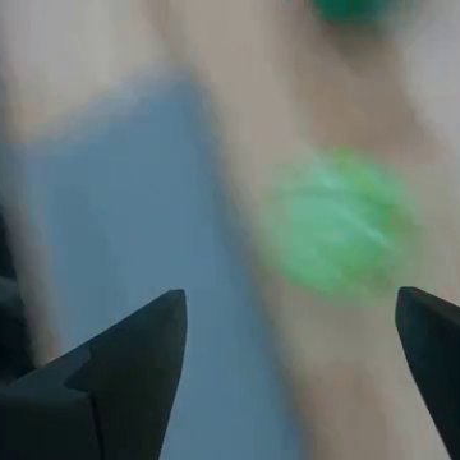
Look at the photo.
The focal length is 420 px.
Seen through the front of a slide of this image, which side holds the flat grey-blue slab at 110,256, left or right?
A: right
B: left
B: left
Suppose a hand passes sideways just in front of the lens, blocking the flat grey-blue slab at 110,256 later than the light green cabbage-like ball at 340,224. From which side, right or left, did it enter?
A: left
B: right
B: right
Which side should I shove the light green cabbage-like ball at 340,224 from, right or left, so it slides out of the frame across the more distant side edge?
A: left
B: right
B: right
